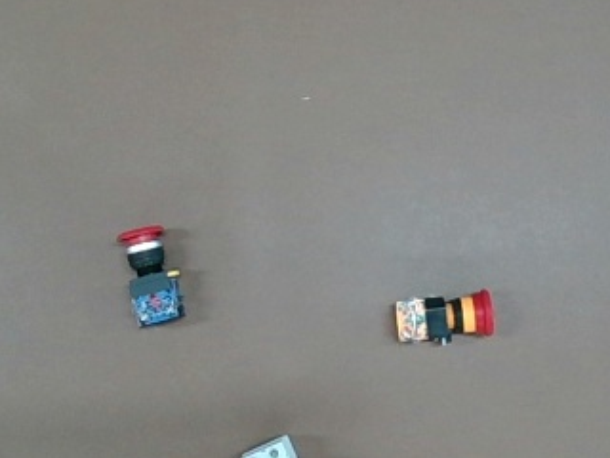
Input: depth of the surface at 340,165
Output: Somewhere near 0.624 metres.
Input: From this vantage point, how far off is the surface at 58,273?
Output: Roughly 0.631 metres from the viewpoint.
Input: How far apart are the surface at 347,365 and the surface at 58,273 in real space, point to point?
Output: My estimate is 0.254 metres.
Input: What's the spatial distance between the surface at 79,73 and the surface at 488,317?
Output: Roughly 0.399 metres in a straight line.
Input: What depth does the camera see the surface at 488,197 at?
Output: The surface at 488,197 sits about 0.612 metres away.
Input: What depth does the camera see the surface at 347,365 at?
Output: Depth: 0.606 metres.
Input: What's the camera depth reading for the surface at 79,73?
Output: It's about 0.648 metres away.
Input: What's the depth of the surface at 488,317 in this frame?
Output: The depth is 0.570 metres.
